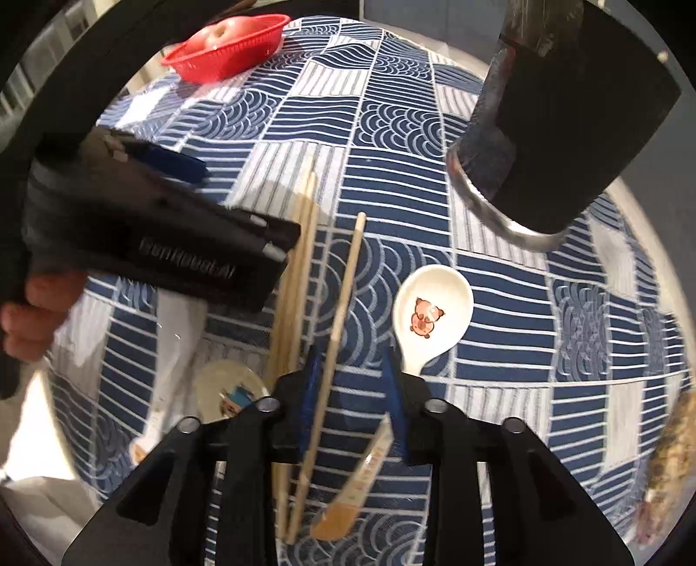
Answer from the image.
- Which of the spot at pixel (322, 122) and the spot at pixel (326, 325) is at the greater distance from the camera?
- The spot at pixel (322, 122)
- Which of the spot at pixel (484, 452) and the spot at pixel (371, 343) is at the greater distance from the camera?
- The spot at pixel (371, 343)
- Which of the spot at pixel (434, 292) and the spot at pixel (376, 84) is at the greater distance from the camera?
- The spot at pixel (376, 84)
